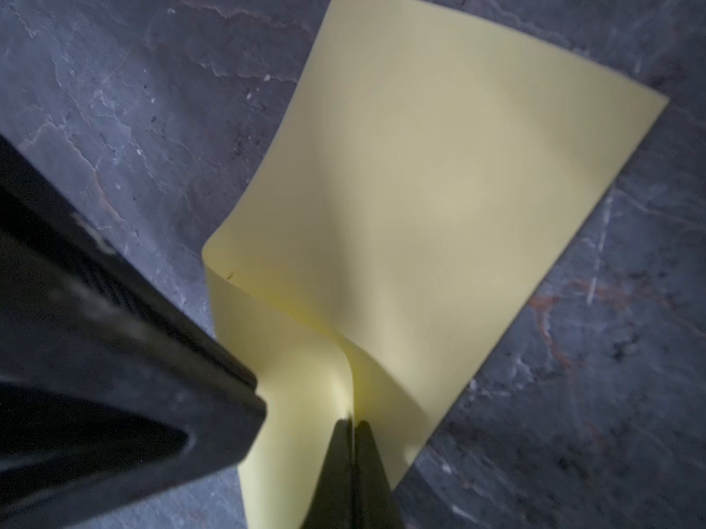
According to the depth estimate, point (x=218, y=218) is 11.9 centimeters from the camera.
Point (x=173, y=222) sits 12.7 centimeters from the camera.
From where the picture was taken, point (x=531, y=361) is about 8.2 centimeters away.
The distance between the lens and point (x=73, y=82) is 15.3 centimeters.
